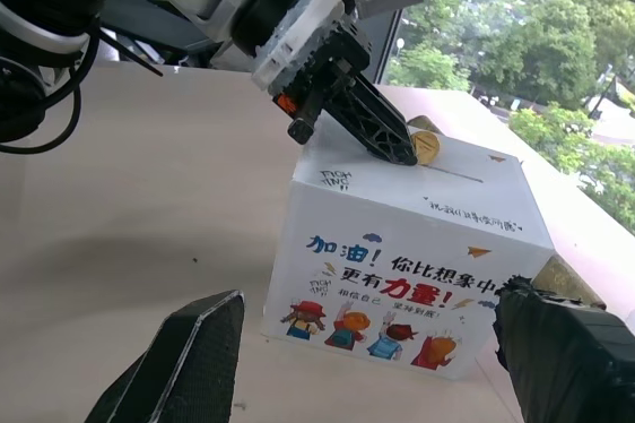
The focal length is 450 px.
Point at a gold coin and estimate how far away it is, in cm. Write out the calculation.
Location: (426, 141)
Edges: (423, 131), (431, 162)
Size in pixels = √((431 − 423)² + (162 − 131)²) = 32 px
Actual size ≈ 2.4 cm
Depth = focal length × actual size / size in pixels = 450 × 2.4 / 32 = 33.8 cm
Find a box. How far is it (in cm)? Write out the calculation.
Location: (396, 255)
Edges: (285, 223), (534, 276)
Size in pixels = √((534 − 285)² + (276 − 223)²) = 255 px
Actual size ≈ 17.1 cm
Depth = focal length × actual size / size in pixels = 450 × 17.1 / 255 = 30.2 cm
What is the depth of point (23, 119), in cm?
29.1
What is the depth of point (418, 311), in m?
0.330
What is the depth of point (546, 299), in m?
0.084
